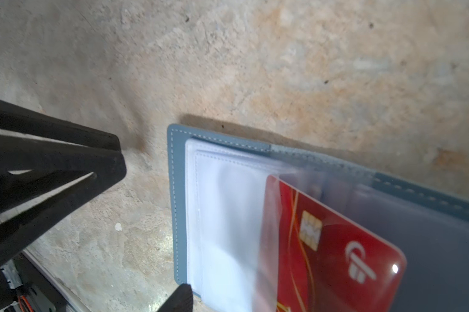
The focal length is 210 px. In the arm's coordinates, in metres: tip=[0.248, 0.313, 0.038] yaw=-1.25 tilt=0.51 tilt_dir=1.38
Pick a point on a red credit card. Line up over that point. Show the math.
Red credit card: at (340, 267)
Spot straight below the gripper: (261, 283)
Offset right in the picture ≈ 0.035 m
Offset up in the picture ≈ 0.029 m
Picture right, in the arm's axes = (cos(yaw), sin(yaw)) = (cos(-1.25), sin(-1.25)) = (0.315, -0.949)
Picture up, in the arm's axes = (-sin(yaw), cos(yaw)) = (0.949, 0.315)
Move = offset right × picture right + offset up × picture up = 0.035 × (0.315, -0.949) + 0.029 × (0.949, 0.315) = (0.039, -0.024) m
Goal = tip + move = (0.248, 0.313) + (0.039, -0.024) = (0.287, 0.289) m
Distance to move = √(0.039² + (-0.024)²) = 0.046 m
Lined up already (within 0.02 m)? 0.046 ≥ 0.02, so no
